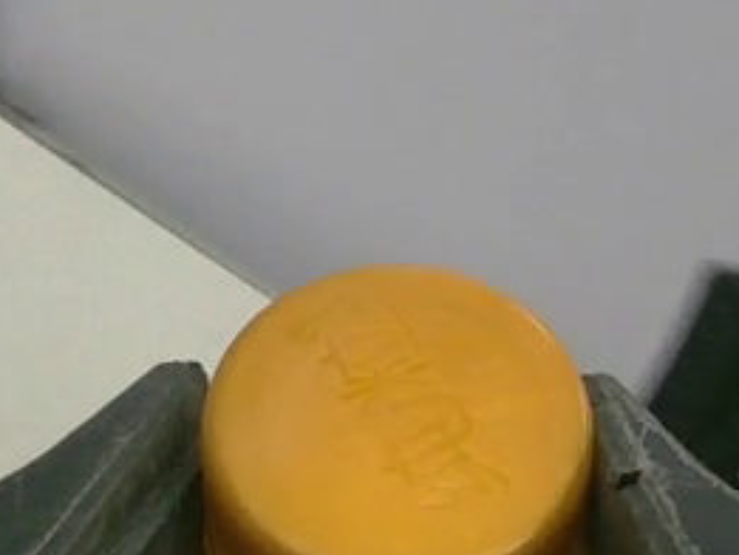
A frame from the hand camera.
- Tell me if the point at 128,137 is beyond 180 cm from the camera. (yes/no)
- no
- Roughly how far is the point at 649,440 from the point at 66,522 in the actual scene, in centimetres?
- 5.3 cm or so.
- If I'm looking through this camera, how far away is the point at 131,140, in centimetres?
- Roughly 95.0 cm from the viewpoint.
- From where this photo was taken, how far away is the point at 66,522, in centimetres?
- Close to 9.5 cm.
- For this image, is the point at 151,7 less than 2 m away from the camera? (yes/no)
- yes
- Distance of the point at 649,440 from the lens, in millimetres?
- 113 mm or so.
